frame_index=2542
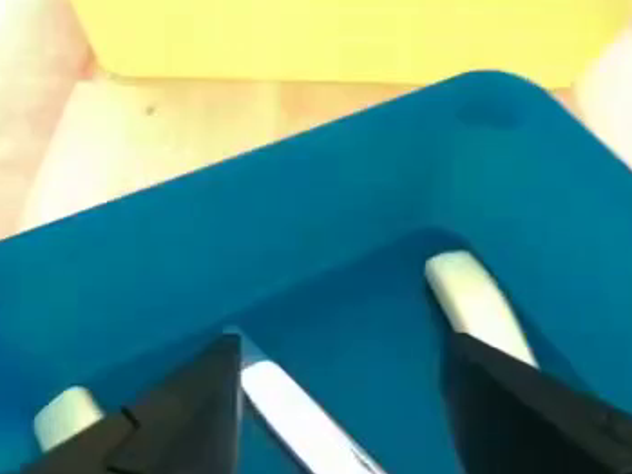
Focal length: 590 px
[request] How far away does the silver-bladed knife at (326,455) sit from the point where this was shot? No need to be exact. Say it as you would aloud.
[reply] eighteen centimetres
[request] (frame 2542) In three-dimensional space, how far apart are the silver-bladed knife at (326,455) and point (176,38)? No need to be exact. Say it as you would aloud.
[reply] eighteen centimetres
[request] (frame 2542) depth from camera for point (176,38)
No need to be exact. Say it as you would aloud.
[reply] twenty-five centimetres
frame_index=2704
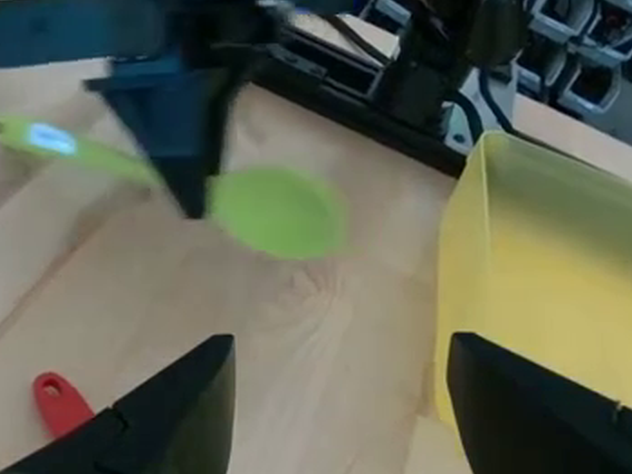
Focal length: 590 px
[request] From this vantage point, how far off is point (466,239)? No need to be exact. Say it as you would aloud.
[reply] thirty-three centimetres
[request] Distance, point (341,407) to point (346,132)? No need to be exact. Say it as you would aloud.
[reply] twenty-three centimetres
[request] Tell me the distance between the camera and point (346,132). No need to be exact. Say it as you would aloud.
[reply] forty-four centimetres
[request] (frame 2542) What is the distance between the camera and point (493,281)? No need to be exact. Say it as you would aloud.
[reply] twenty-one centimetres
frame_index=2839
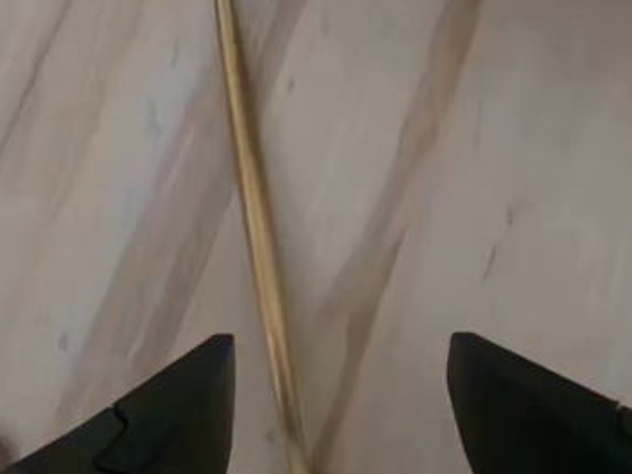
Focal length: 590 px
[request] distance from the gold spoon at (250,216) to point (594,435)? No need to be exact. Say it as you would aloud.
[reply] eleven centimetres
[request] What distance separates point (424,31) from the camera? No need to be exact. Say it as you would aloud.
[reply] sixteen centimetres
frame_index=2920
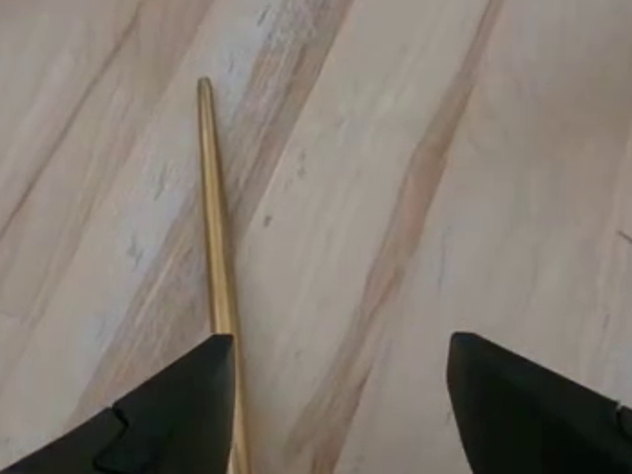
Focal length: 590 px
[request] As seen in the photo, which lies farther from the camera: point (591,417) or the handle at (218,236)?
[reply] the handle at (218,236)
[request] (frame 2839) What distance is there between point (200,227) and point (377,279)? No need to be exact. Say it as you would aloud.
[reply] five centimetres
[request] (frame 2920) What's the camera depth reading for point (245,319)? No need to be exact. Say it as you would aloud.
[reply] sixteen centimetres
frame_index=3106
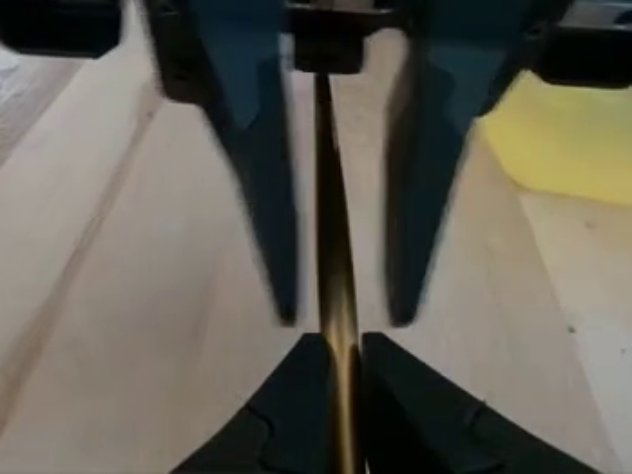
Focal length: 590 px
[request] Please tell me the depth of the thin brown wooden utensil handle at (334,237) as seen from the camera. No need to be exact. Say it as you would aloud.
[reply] twelve centimetres
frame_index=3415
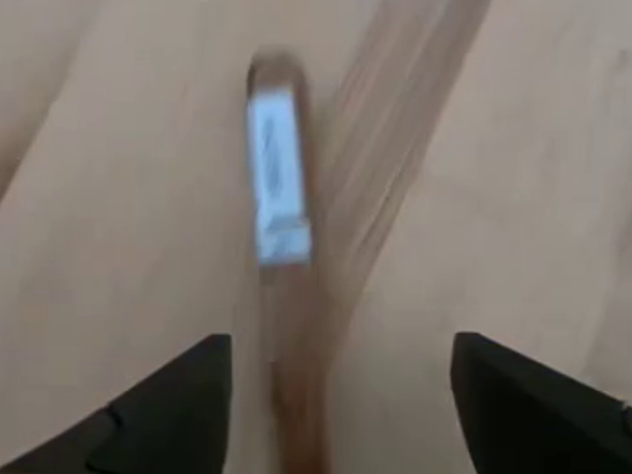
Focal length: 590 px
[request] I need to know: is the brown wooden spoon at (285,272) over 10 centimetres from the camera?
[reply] yes
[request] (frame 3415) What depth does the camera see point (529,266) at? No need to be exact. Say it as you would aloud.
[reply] fifteen centimetres
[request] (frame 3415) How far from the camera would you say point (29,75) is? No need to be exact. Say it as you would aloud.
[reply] eighteen centimetres
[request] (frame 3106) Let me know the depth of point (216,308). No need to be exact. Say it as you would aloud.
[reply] twenty centimetres
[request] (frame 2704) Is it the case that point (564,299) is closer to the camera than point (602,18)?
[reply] yes
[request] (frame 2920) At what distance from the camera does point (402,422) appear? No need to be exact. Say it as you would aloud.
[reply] fifteen centimetres
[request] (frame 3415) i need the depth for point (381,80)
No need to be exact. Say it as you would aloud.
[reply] seventeen centimetres
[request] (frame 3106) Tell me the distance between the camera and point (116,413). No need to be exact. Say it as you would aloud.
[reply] sixteen centimetres
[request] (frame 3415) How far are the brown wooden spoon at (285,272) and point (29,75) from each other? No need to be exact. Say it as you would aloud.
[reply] eleven centimetres
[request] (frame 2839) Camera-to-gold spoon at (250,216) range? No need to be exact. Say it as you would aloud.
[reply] sixteen centimetres
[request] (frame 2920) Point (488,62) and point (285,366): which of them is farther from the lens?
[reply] point (488,62)
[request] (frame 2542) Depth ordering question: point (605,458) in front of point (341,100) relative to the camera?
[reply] yes
